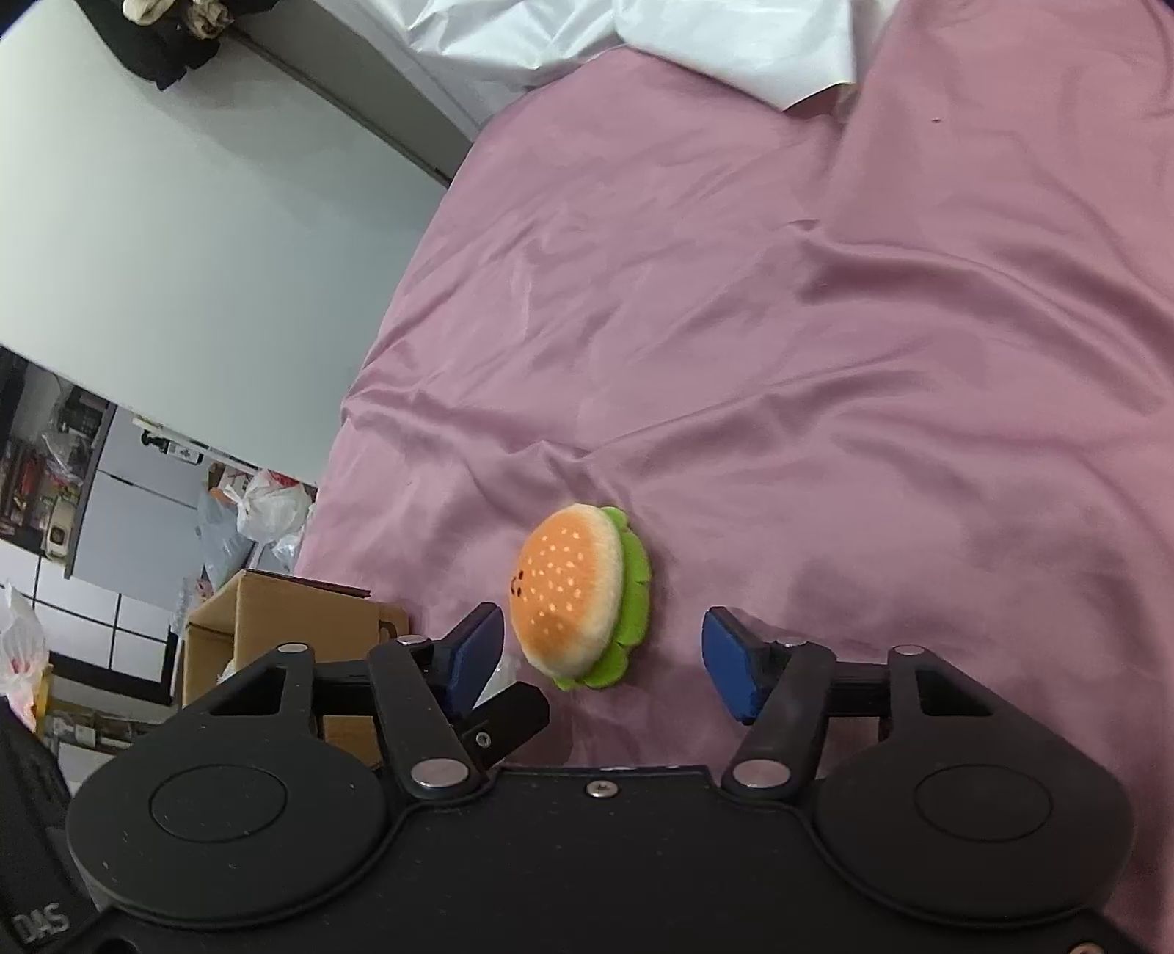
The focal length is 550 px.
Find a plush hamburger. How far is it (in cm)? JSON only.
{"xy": [580, 581], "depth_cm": 16.6}
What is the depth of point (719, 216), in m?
0.219
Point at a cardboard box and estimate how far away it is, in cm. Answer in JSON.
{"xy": [258, 610], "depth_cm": 20.4}
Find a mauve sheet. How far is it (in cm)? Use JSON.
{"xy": [866, 376], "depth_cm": 15.4}
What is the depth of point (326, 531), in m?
0.361
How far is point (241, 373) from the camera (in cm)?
106.6
